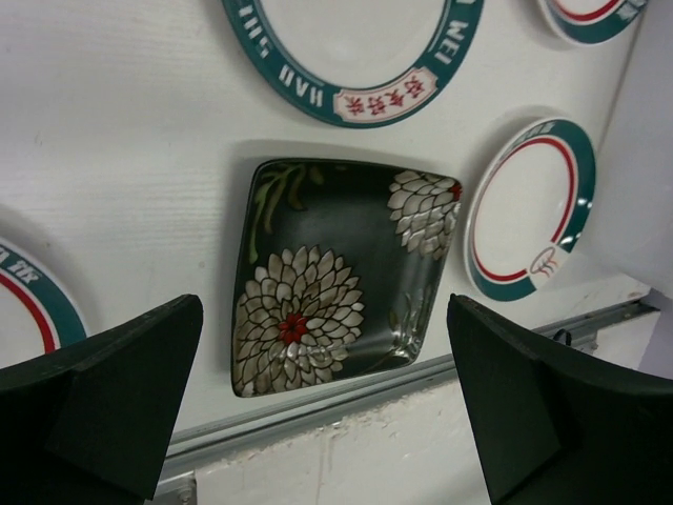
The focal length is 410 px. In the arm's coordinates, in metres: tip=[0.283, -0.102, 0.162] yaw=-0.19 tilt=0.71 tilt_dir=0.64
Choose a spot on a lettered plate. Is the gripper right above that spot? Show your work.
Lettered plate: at (585, 21)
Going straight down, the gripper lands at: (213, 206)
Error right in the image ≈ 0.348 m
Error up in the image ≈ 0.131 m
Image right, in the arm's axes = (cos(yaw), sin(yaw)) = (cos(-0.19), sin(-0.19)) = (0.982, -0.189)
Image up, in the arm's axes = (-sin(yaw), cos(yaw)) = (0.189, 0.982)
Move = error right × image right + error up × image up = 0.348 × (0.982, -0.189) + 0.131 × (0.189, 0.982) = (0.366, 0.063) m
Target = tip + move = (0.283, -0.102) + (0.366, 0.063) = (0.649, -0.039) m
Distance to move = √(0.366² + 0.063²) = 0.371 m
Lined up (within 0.02 m)? 0.371 ≥ 0.02, so no
